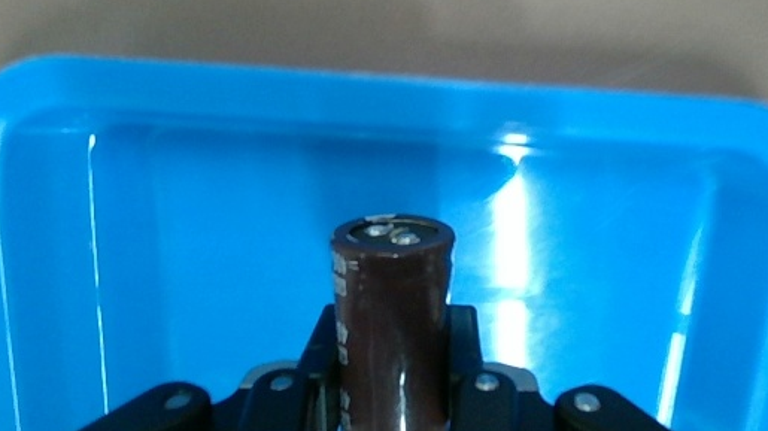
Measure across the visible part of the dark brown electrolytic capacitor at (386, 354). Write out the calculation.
Actual span ≈ 2.3 cm
Opposite edges: (339, 354), (445, 354)
Apparent span = 445 − 339 = 106 px
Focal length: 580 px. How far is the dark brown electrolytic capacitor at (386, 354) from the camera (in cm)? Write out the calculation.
Distance = focal length × actual span / apparent span = 580 × 2.3 / 106 = 12.6 cm
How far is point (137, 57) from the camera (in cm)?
18.7
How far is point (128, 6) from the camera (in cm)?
18.3
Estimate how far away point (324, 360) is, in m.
0.131
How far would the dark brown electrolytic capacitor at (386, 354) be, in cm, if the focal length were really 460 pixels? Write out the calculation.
Distance = focal length × actual span / apparent span = 460 × 2.3 / 106 = 10.0 cm
